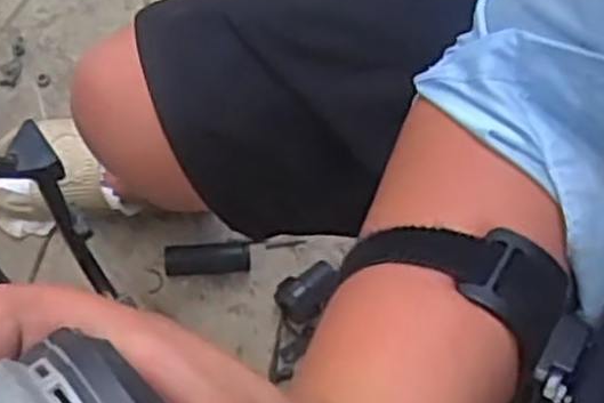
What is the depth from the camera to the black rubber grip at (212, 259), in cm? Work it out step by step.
Opposite edges: (163, 263), (250, 256)
True size across the line of sight ≈ 10.0 cm
Size in the image = √((250 - 163)² + (263 - 256)²) = 87 px
Focal length ≈ 850 px
Distance from the camera = focal length × true size / size in the image = 850 × 10.0 / 87 = 97.7 cm
